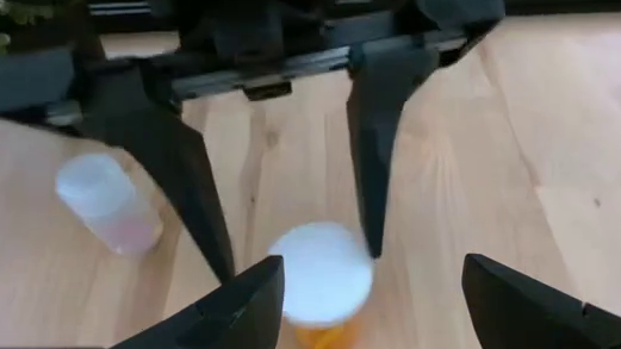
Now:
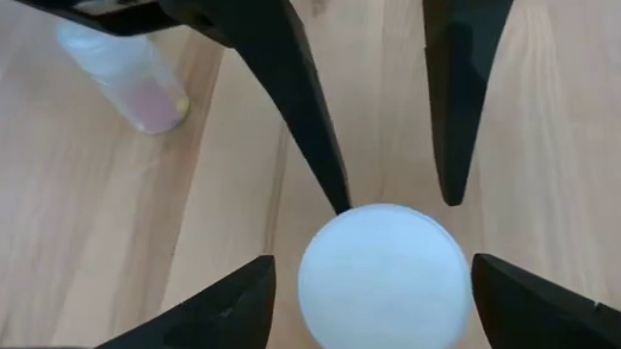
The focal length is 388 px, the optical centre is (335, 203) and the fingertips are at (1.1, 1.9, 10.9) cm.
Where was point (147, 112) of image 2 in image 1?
[124, 239]
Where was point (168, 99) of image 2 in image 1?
[146, 226]
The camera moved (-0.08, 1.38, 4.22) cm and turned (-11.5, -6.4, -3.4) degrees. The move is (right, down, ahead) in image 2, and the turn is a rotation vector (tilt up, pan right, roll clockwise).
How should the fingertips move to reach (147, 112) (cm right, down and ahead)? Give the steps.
Match in image 1: (124, 239)
Lens distortion: small
With the camera's turn undone = (124, 239) rotated by (11.5, 6.4, 3.4) degrees = (177, 150)
Disparity in y = 150 - 112 = 38 px
Pixels from centre = 150 - 203 = -53 px
Depth = (focal length * move down - pixels from centre * move ahead) / disparity = (388 * 1.38 - (-53) * 4.22) / 38 = (535.44 - (-223.66)) / 38 = 759.1 / 38 = 20.0 cm
Right of the camera = (x - centre x) * depth / focal length = (147 - 335) * 20.0 / 388 = -9.7 cm
Down from the camera = (y - centre y) * depth / focal length = (112 - 203) * 20.0 / 388 = -4.7 cm
Offset = (right, down, depth) - fingertips = (-9.7, -4.7, 20.0) - (1.1, 1.9, 10.9) = (-10.8, -6.6, 9.1) cm
Between the fingers? no
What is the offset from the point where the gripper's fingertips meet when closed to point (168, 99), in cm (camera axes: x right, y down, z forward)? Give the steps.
Match in image 1: (146, 226)
Lens distortion: small
With the camera's turn undone = (146, 226) rotated by (11.5, 6.4, 3.4) degrees = (197, 139)
Disparity in y = 139 - 99 = 40 px
Pixels from centre = 139 - 203 = -64 px
Depth = (focal length * move down - pixels from centre * move ahead) / disparity = (388 * 1.38 - (-64) * 4.22) / 40 = (535.44 - (-270.08)) / 40 = 805.52 / 40 = 20.1 cm
Right of the camera = (x - centre x) * depth / focal length = (168 - 335) * 20.1 / 388 = -8.7 cm
Down from the camera = (y - centre y) * depth / focal length = (99 - 203) * 20.1 / 388 = -5.4 cm
Offset = (right, down, depth) - fingertips = (-8.7, -5.4, 20.1) - (1.1, 1.9, 10.9) = (-9.8, -7.3, 9.2) cm
Between the fingers? no
